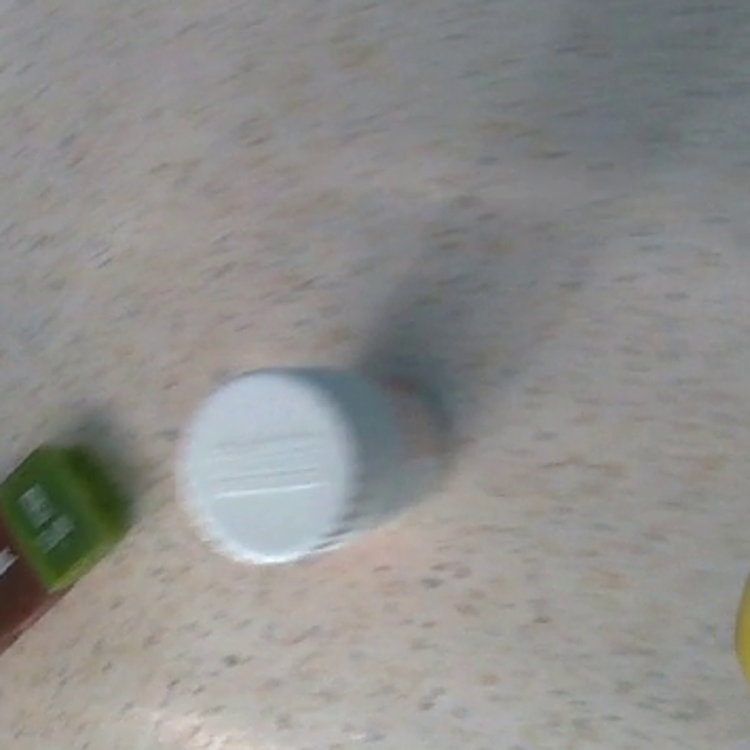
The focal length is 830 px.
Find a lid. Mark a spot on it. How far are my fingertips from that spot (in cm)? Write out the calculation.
Where the fingertips would meet: at (325, 603), depth ≈ 9.3 cm
Lid: at (271, 457), depth ≈ 17.6 cm
Forward = object depth - fingertip depth = 17.6 - 9.3 = 8.3 cm
Right of the fingertips ≈ -1.0 cm
Down from the fingertips ≈ 0.0 cm
Straight-line distance = sqrt(forward^2 + right^2 + down^2) = sqrt(8.3^2 + (-1.0)^2 + 0.0^2) = 8.4 cm
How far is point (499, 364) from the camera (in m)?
0.241
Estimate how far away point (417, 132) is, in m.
0.259
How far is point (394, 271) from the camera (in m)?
0.257
